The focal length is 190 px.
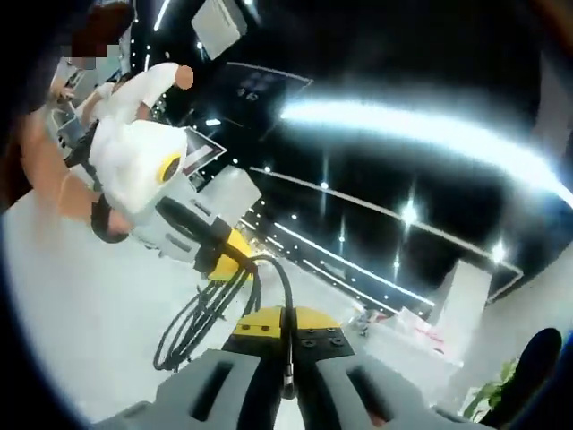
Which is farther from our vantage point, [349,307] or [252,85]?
[252,85]

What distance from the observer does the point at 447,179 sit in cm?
175.4

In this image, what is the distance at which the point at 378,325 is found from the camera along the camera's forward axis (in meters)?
0.498

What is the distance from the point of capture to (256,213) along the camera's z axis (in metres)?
5.650

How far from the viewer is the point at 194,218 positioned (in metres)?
0.170

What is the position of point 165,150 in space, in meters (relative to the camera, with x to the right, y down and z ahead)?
(-0.089, -0.044, 0.102)

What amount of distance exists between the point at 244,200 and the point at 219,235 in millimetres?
5063

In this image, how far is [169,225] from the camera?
0.470ft

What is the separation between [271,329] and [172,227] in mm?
128

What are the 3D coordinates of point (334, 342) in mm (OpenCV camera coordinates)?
(16, 52, 64)

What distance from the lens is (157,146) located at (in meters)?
0.096

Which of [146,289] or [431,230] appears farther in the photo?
[431,230]

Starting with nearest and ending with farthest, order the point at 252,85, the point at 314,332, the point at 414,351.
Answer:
the point at 314,332
the point at 414,351
the point at 252,85

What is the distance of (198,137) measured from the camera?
75.2 centimetres

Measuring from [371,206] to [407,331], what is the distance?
270.2 cm

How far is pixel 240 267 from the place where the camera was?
180 mm

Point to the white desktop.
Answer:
(72, 322)

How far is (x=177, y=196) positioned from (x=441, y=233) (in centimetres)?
308.2
